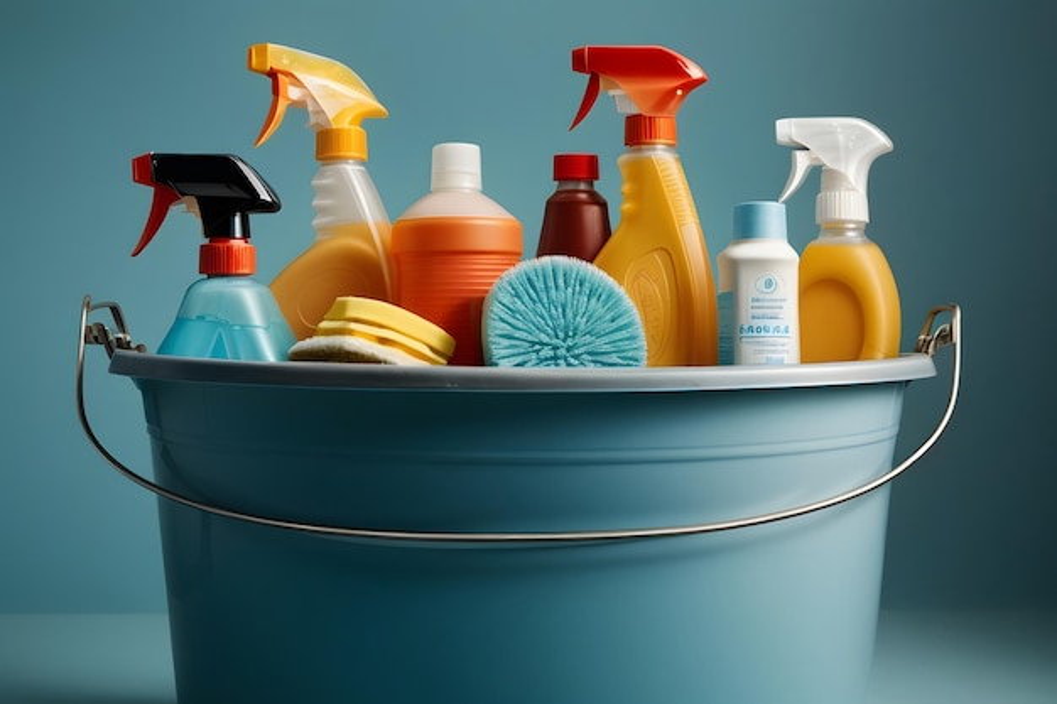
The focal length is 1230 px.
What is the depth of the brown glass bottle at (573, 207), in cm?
99.7
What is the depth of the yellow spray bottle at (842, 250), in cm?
95.6
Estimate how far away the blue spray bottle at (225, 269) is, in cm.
89.6
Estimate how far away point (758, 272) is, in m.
0.873
